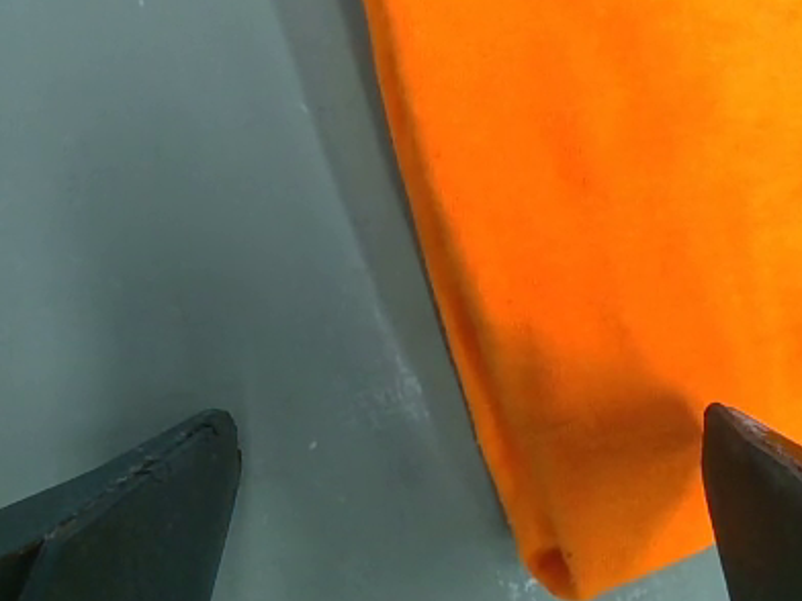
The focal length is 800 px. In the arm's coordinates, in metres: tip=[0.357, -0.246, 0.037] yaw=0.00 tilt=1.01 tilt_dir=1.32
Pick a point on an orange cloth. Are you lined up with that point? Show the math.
Orange cloth: at (717, 162)
Spot straight below the gripper: (431, 426)
Error right in the picture ≈ 0.051 m
Error up in the picture ≈ 0.053 m
Picture right, in the arm's axes = (cos(yaw), sin(yaw)) = (cos(0.00), sin(0.00)) = (1.000, 0.000)
Picture up, in the arm's axes = (-sin(yaw), cos(yaw)) = (0.000, 1.000)
Move = error right × picture right + error up × picture up = 0.051 × (1.000, 0.000) + 0.053 × (0.000, 1.000) = (0.051, 0.053) m
Goal = tip + move = (0.357, -0.246) + (0.051, 0.053) = (0.408, -0.193) m
Length of the move = √(0.051² + 0.053²) = 0.074 m
Lined up (within 0.02 m)? 0.074 ≥ 0.02, so no
